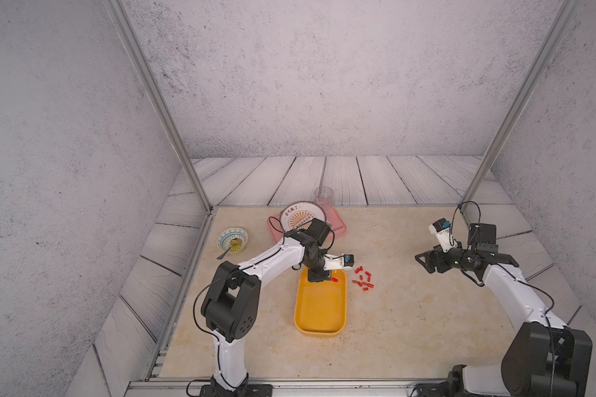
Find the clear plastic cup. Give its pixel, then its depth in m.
(324, 195), 1.223 m
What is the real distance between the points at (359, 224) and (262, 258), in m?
0.67
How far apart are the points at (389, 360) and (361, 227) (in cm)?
53.4
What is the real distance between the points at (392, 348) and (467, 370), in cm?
23.5
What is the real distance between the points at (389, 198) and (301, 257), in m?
0.72
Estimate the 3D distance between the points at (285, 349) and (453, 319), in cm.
55.9
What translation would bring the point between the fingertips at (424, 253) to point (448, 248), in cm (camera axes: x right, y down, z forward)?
3.3, -2.3, -9.6
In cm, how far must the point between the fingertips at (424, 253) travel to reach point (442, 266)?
10.6
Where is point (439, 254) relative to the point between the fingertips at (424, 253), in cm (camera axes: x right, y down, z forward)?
0.2, -0.8, -10.8
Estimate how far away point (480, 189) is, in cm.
115.9
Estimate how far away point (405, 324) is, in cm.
88.6
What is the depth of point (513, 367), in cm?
44.9
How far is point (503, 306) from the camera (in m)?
0.53
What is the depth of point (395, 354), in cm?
82.7
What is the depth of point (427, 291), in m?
0.96
